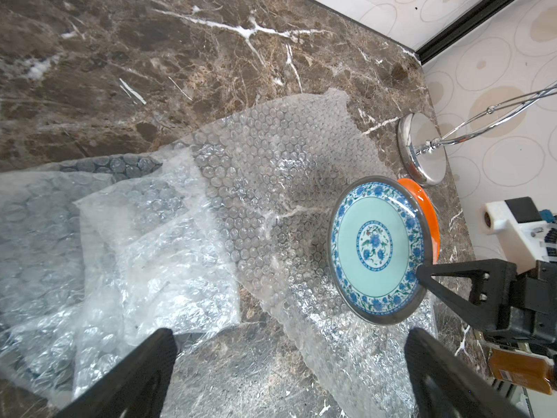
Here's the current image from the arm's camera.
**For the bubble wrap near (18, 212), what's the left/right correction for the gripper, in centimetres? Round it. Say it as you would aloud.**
Left: sixteen centimetres.

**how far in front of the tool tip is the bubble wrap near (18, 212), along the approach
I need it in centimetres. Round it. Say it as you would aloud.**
Six centimetres.

